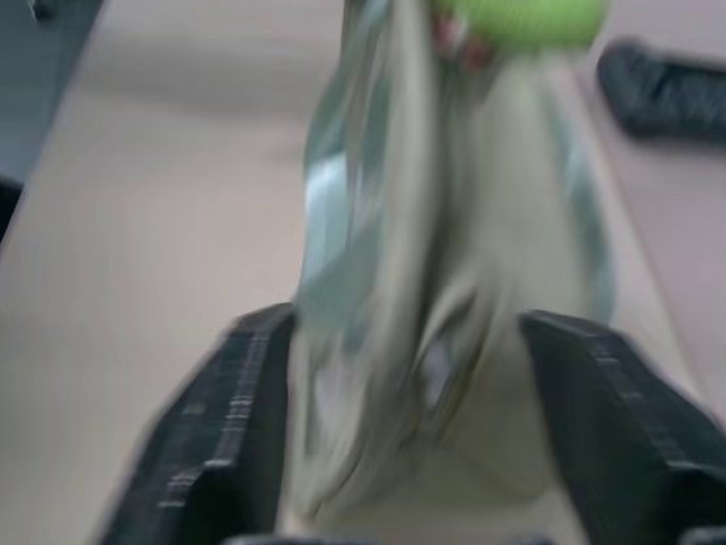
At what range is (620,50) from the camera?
1.346ft

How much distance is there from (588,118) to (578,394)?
390mm

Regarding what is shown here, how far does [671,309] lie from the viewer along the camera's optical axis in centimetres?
31.7

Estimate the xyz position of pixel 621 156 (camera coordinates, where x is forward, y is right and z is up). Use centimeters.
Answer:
(39.0, 19.7, 8.8)

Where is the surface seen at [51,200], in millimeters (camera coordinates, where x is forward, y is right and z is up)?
(294, -176, 41)

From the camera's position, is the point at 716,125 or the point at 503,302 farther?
the point at 716,125

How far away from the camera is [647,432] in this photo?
63 millimetres

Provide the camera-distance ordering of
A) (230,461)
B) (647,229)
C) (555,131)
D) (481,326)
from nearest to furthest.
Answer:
(230,461) < (481,326) < (555,131) < (647,229)

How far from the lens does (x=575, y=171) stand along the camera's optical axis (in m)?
0.13

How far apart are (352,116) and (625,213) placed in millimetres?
243

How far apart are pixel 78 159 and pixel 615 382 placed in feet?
1.08

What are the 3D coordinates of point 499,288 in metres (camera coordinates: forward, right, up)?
(0.100, 0.026, -0.003)

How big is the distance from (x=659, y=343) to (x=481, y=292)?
0.845ft

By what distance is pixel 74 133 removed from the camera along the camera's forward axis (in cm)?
32.3

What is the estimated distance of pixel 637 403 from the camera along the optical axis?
67 mm

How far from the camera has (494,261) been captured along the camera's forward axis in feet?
0.34

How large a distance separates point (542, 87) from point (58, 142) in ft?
0.97

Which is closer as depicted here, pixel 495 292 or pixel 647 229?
pixel 495 292

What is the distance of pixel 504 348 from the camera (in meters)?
0.10

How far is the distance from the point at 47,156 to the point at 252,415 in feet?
1.03

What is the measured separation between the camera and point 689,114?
386 millimetres

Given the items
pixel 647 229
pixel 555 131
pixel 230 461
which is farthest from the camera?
pixel 647 229

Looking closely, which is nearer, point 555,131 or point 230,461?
point 230,461
